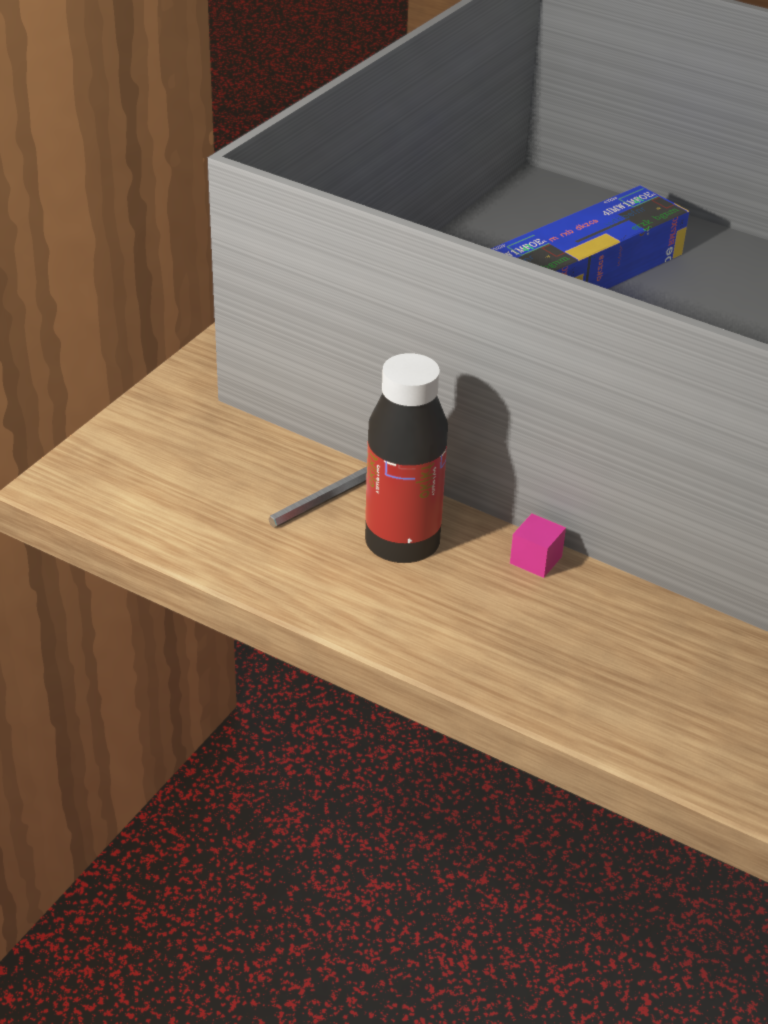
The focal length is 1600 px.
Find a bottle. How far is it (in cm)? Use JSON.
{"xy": [406, 462], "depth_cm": 85.7}
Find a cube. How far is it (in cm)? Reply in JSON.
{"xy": [537, 545], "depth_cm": 88.6}
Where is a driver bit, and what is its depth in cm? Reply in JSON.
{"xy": [318, 498], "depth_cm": 93.6}
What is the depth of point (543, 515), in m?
0.915
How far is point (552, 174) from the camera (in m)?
1.261
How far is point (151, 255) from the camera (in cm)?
154.9
